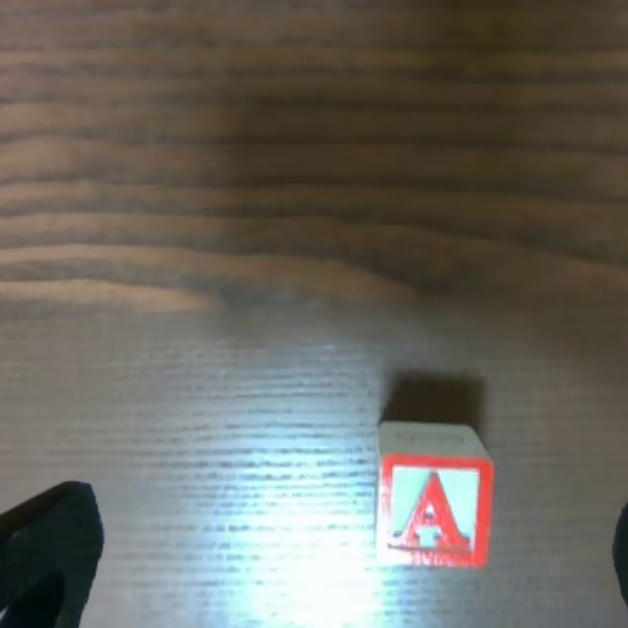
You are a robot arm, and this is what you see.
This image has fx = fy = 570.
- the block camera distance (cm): 14.5
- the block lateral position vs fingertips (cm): 2.2 to the right
